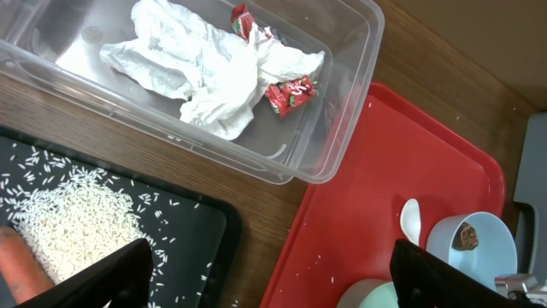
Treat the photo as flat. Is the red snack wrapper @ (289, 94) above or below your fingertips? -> Above.
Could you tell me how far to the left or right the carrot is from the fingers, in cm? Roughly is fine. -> 20 cm left.
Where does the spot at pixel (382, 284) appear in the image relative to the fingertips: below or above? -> Below.
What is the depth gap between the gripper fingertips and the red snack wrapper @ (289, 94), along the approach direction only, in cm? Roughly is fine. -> 24 cm.
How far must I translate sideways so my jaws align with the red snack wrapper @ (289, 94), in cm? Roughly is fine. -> 2 cm right.
